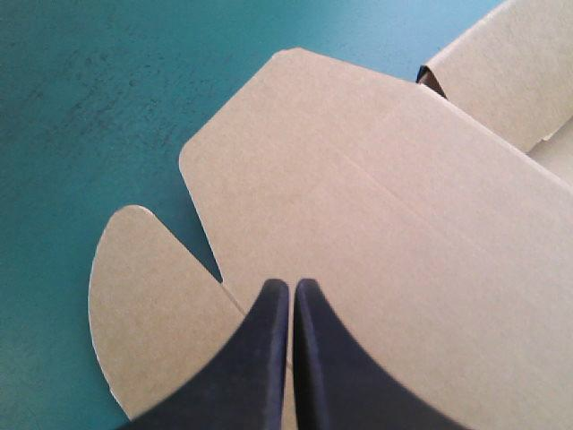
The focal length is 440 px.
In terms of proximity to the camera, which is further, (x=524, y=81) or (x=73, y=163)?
(x=73, y=163)

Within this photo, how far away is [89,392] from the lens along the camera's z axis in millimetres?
291

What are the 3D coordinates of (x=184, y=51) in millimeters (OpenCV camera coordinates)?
(-101, -144, 447)

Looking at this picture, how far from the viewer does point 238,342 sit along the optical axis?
8.6 centimetres

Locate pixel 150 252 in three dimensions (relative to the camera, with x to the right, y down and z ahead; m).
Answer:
(-0.102, 0.044, 0.335)

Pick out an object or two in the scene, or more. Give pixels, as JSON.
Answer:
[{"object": "lid", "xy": [359, 180]}]

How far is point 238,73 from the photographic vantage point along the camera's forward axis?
1.414 feet

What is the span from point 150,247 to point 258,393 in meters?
0.287

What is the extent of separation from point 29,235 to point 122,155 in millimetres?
96

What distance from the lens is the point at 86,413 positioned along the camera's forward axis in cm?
28.5

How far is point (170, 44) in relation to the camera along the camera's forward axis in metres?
0.453

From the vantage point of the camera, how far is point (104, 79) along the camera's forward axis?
0.432 metres

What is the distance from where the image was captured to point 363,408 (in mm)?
64

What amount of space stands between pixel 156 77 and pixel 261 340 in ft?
1.286

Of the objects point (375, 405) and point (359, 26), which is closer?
point (375, 405)

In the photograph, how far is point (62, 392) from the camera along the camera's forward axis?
0.957ft

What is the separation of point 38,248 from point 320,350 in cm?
32.8

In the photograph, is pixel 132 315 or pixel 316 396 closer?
pixel 316 396
